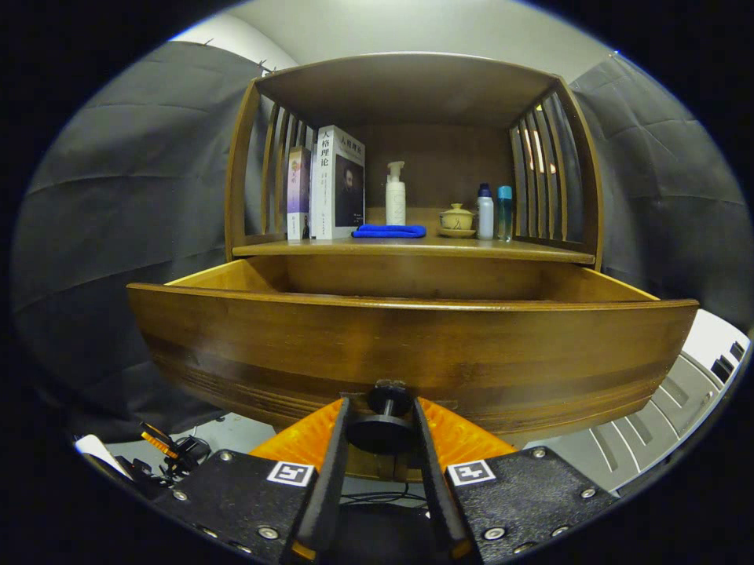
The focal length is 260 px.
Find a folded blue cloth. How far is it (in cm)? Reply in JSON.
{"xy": [389, 231], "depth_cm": 50.2}
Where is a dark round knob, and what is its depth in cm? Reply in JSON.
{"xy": [381, 428], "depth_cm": 11.0}
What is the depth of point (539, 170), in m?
0.40
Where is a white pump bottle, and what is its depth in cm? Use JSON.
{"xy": [395, 195], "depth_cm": 52.3}
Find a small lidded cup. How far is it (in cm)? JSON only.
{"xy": [456, 218], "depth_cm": 49.5}
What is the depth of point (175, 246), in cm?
70.6
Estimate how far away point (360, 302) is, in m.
0.14
